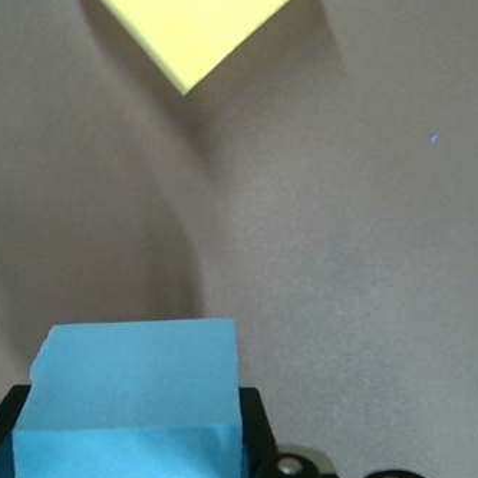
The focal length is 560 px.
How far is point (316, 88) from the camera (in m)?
0.197
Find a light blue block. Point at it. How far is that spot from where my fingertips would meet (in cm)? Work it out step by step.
Where the fingertips would meet: pixel (133, 434), depth ≈ 16.4 cm
Light blue block: pixel (127, 432), depth ≈ 12.7 cm
Ahead = object depth - fingertip depth = 12.7 - 16.4 = -3.7 cm
Right of the fingertips ≈ 0.1 cm
Down from the fingertips ≈ -1.4 cm
Straight-line distance = √(ahead² + right² + down²) = √((-3.7)² + 0.1² + (-1.4)²) = 4.0 cm
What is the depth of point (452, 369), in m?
0.218
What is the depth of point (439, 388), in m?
0.219
